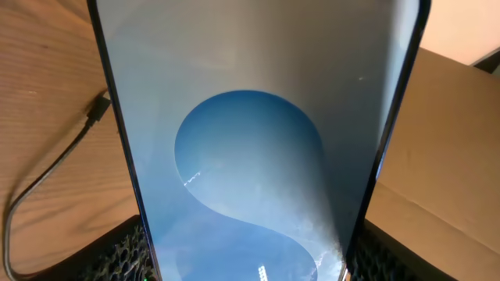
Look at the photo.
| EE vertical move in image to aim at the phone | up |
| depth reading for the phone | 7cm |
